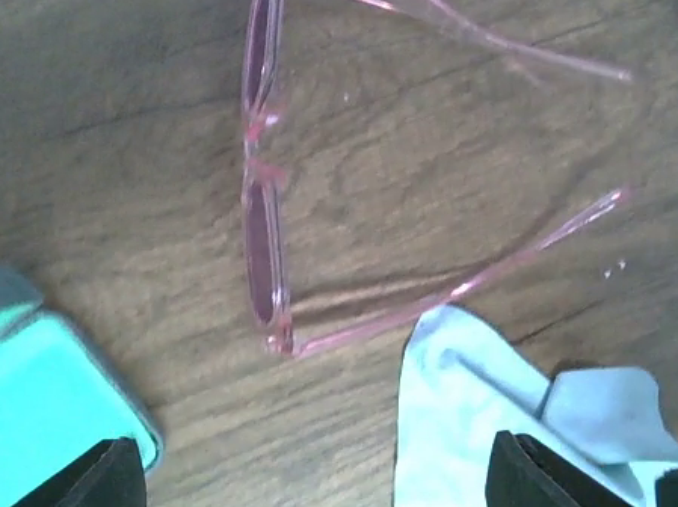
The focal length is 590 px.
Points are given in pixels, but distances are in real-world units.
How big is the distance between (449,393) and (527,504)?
0.155 m

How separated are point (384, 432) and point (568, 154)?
0.449 ft

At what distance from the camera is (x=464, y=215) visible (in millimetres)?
240

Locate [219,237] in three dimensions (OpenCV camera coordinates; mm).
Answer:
(-45, -6, 223)

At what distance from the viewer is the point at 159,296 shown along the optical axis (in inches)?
8.56

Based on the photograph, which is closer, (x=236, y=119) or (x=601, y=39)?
(x=236, y=119)

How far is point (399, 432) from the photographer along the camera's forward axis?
0.228 meters

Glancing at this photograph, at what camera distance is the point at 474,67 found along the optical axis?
0.247 meters

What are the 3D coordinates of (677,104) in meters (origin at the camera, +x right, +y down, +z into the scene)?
(0.147, -0.065, 0.261)

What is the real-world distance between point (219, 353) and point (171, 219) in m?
0.054

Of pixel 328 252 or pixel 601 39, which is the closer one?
pixel 328 252

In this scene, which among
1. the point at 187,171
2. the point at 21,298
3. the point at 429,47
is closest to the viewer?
the point at 21,298

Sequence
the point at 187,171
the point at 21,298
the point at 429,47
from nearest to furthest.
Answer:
the point at 21,298 < the point at 187,171 < the point at 429,47

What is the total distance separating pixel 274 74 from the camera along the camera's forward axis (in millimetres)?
233

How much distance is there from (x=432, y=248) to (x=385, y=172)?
0.035 meters

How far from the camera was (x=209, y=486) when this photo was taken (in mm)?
214

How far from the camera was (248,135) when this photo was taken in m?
0.229

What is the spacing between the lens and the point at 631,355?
0.810ft

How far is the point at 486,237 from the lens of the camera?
0.791 ft

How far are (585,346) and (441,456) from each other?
74 millimetres

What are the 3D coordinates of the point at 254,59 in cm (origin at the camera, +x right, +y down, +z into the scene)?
(-3.4, -7.6, 23.2)
